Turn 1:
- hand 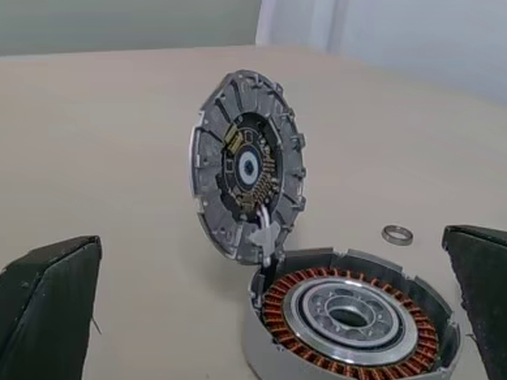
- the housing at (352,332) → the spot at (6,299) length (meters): 0.150
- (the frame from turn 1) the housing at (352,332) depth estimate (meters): 0.196
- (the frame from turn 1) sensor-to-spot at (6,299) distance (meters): 0.069
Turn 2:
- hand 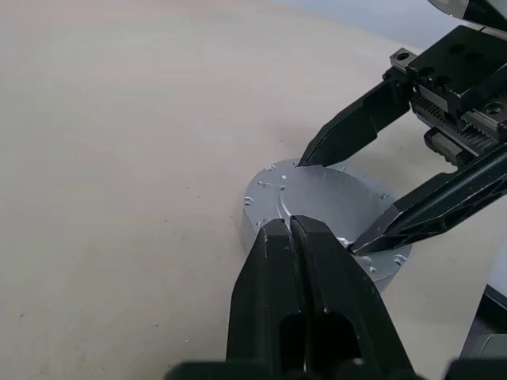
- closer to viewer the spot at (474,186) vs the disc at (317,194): spot at (474,186)
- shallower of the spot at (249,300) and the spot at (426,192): spot at (249,300)
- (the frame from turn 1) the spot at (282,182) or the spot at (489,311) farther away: spot at (282,182)
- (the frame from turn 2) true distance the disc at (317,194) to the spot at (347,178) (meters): 0.025
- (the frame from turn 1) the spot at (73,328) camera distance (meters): 0.085
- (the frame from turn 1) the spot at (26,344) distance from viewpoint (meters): 0.065
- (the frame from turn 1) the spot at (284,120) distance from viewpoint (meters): 0.249
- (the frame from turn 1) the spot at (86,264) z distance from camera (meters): 0.094
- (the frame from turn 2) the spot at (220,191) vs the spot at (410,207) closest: spot at (410,207)
